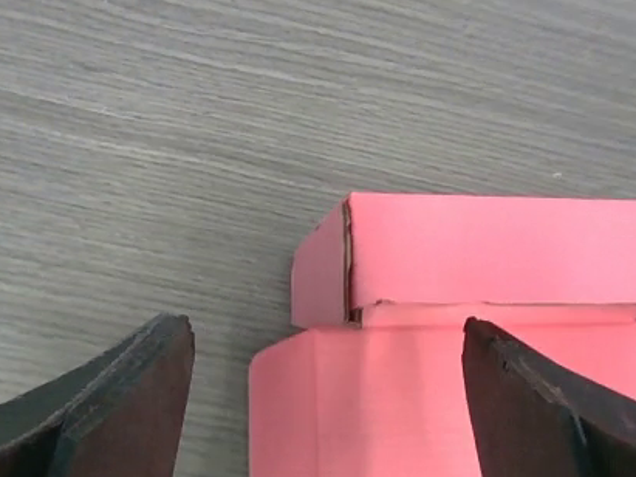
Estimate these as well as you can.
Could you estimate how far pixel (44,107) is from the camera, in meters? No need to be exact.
0.20 meters, roughly.

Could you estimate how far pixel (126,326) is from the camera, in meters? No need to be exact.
0.19 meters, roughly.

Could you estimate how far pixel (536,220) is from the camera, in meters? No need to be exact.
0.12 meters, roughly.

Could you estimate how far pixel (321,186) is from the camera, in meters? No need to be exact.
0.20 meters, roughly.

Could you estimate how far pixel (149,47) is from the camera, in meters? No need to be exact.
0.21 meters, roughly.

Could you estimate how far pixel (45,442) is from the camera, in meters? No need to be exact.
0.08 meters, roughly.

